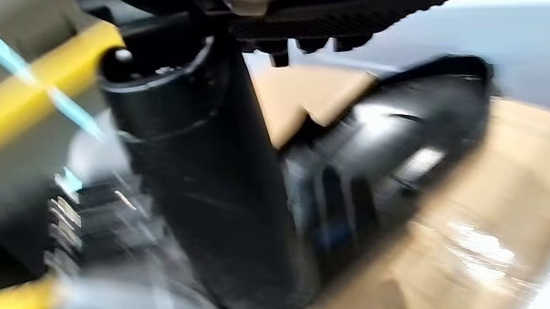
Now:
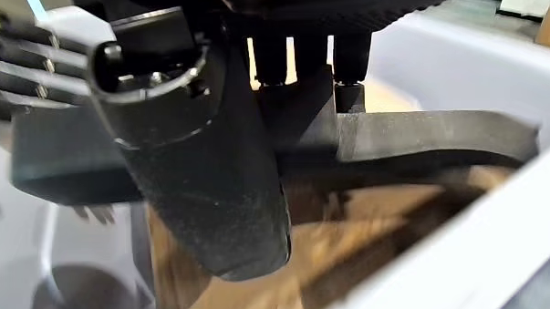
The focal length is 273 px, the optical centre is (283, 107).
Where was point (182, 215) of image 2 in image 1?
on the gripper
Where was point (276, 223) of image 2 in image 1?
on the gripper
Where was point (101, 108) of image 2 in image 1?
on the gripper
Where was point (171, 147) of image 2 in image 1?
on the gripper
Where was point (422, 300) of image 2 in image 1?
out of view
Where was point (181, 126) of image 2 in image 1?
on the gripper
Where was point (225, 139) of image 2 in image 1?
on the gripper
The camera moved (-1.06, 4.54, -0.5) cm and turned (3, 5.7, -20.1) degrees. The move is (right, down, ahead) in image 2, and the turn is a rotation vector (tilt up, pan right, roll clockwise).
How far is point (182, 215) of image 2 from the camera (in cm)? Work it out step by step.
Same point in image 1: it moves with the camera, so can't triangulate
Depth by eye ≈ 7.2 cm
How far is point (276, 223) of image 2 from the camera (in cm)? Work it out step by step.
Same point in image 1: it moves with the camera, so can't triangulate
Depth by eye ≈ 8.2 cm
